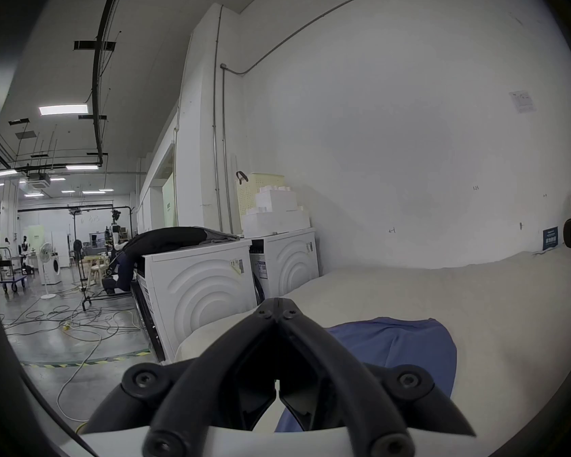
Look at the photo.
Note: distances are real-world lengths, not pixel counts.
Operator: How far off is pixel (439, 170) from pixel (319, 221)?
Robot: ~1.03 m
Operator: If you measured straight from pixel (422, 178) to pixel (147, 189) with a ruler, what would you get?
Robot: ~5.47 m
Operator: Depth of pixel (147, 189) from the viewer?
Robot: ~4.10 m
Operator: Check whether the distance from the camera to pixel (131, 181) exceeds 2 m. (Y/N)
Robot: Y
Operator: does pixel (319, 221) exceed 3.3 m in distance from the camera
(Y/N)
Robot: N
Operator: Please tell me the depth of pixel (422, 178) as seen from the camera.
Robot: ~1.03 m
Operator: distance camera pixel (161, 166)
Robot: ~3.32 m
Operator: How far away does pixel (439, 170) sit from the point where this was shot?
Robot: ~0.93 m
